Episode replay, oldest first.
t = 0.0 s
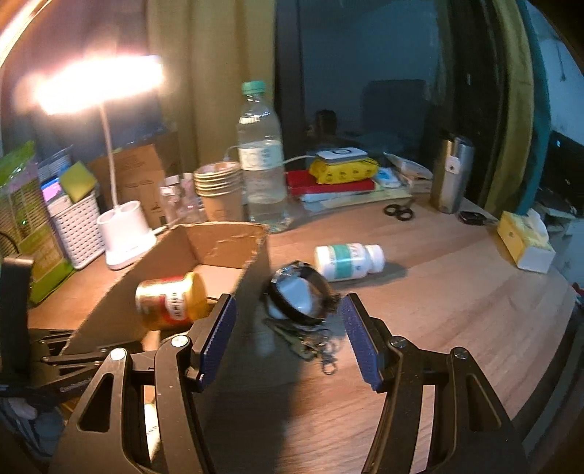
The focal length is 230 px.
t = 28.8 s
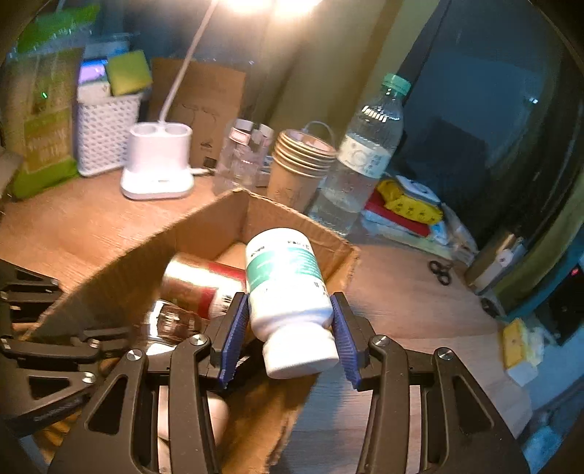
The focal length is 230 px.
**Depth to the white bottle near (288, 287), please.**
3.9 inches

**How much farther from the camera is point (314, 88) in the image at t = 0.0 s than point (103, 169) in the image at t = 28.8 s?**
10.4 inches

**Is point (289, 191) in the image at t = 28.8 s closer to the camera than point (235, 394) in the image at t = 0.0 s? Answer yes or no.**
no

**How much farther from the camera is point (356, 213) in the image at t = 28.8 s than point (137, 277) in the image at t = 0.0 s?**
3.7 inches

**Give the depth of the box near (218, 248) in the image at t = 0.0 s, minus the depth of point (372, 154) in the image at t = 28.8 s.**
1.9 inches

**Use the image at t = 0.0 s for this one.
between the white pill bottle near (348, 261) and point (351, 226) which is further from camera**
point (351, 226)

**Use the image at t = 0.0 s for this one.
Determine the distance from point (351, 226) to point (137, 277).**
12.7 inches

